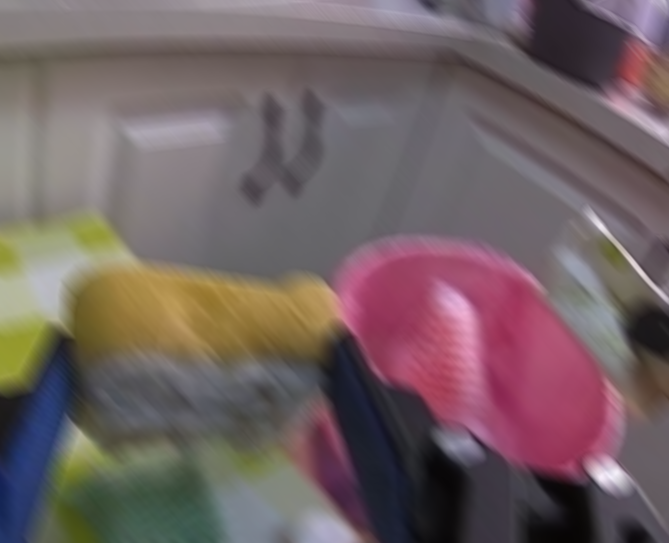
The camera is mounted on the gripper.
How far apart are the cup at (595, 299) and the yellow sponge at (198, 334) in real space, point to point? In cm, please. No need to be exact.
About 20 cm apart.
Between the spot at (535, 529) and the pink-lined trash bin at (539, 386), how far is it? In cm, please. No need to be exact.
I get 41 cm.
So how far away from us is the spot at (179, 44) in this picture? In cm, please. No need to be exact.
Its depth is about 43 cm.
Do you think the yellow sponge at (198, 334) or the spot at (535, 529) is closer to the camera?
The spot at (535, 529) is closer.
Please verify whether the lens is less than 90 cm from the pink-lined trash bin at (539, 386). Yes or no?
Yes.
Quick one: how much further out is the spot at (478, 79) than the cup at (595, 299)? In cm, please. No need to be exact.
By about 50 cm.
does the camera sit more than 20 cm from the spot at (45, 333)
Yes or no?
Yes.
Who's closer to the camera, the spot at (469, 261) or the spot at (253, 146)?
The nearer one is the spot at (469, 261).
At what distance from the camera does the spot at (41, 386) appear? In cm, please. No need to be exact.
It's roughly 9 cm from the lens.
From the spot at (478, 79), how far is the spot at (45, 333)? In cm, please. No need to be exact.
They're about 67 cm apart.
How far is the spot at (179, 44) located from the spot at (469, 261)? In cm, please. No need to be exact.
My estimate is 32 cm.
